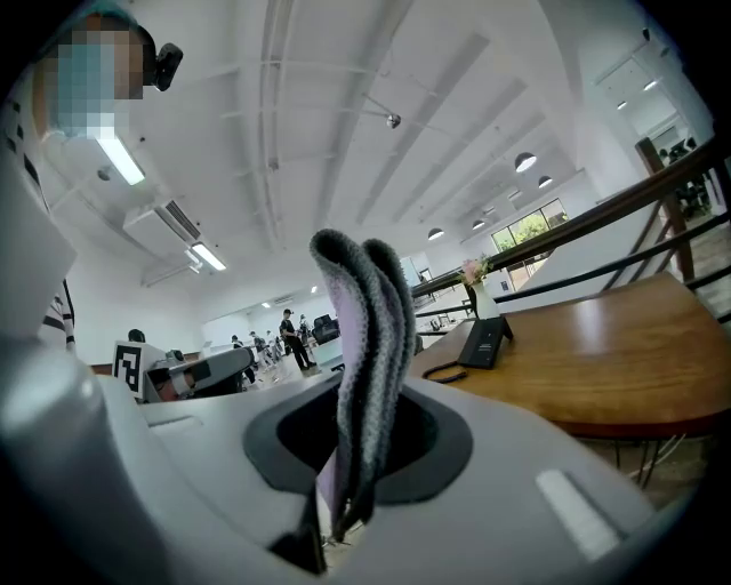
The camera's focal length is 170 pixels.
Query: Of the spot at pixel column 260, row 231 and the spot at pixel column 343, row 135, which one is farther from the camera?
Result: spot at pixel column 260, row 231
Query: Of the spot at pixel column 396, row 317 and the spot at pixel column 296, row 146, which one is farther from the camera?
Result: spot at pixel column 296, row 146
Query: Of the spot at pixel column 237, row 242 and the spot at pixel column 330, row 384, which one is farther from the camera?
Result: spot at pixel column 237, row 242
